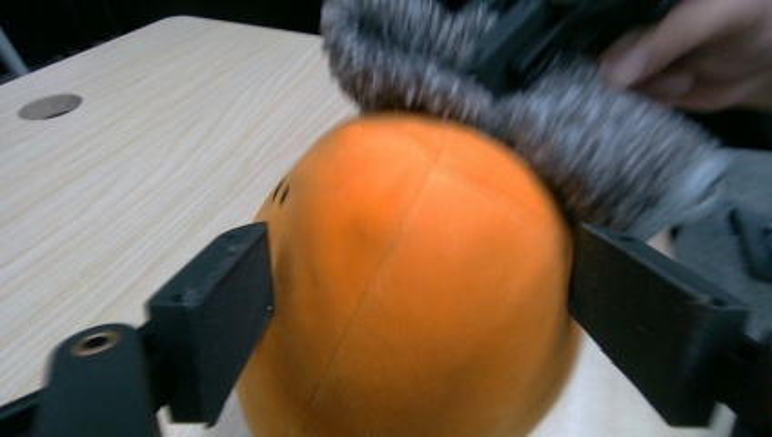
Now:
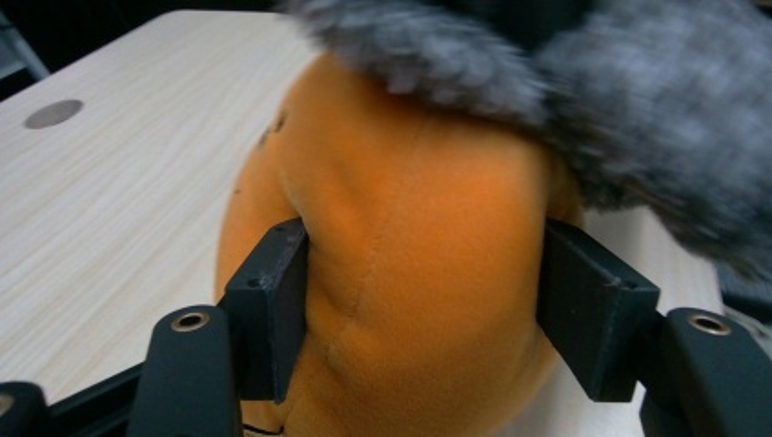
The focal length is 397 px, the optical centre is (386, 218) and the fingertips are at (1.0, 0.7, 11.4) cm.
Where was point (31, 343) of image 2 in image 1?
[34, 337]
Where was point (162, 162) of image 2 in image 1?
[169, 166]
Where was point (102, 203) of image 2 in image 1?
[107, 201]
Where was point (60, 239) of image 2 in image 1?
[63, 235]
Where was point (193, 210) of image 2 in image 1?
[202, 216]
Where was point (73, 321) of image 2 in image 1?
[79, 318]
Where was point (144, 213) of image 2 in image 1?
[151, 215]
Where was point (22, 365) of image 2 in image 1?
[25, 359]
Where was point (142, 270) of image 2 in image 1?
[151, 271]
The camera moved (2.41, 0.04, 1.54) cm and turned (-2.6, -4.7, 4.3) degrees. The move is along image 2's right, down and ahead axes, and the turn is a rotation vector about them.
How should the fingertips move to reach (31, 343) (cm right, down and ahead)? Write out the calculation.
In image 1: (34, 337)
Lens distortion: small
With the camera's turn undone = (34, 337) rotated by (2.6, 4.7, -4.3) degrees = (101, 334)
Shift in x = 101 - 31 = 70 px
Pixels from centre = 101 - 386 = -285 px
Depth = (focal length · move right - pixels from centre · move ahead) / shift = (397 · 2.41 - (-285) · 1.54) / 70 = (956.77 - (-438.9)) / 70 = 1395.67 / 70 = 19.9 cm
Right of the camera ≈ -18.0 cm
Down from the camera ≈ 6.3 cm
Offset = (right, down, depth) - fingertips = (-18.0, 6.3, 19.9) - (1.0, 0.7, 11.4) = (-19.0, 5.6, 8.5) cm
If I closed now, would that point be between the fingertips? no
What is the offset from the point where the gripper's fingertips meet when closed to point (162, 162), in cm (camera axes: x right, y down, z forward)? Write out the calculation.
In image 1: (169, 166)
Lens distortion: small
With the camera's turn undone = (169, 166) rotated by (2.6, 4.7, -4.3) degrees = (205, 165)
Shift in x = 205 - 162 = 43 px
Pixels from centre = 205 - 386 = -181 px
Depth = (focal length · move right - pixels from centre · move ahead) / shift = (397 · 2.41 - (-181) · 1.54) / 43 = (956.77 - (-278.74)) / 43 = 1235.51 / 43 = 28.7 cm
Right of the camera ≈ -16.3 cm
Down from the camera ≈ -4.1 cm
Offset = (right, down, depth) - fingertips = (-16.3, -4.1, 28.7) - (1.0, 0.7, 11.4) = (-17.3, -4.8, 17.3) cm
If I closed now, would that point be between the fingertips? no
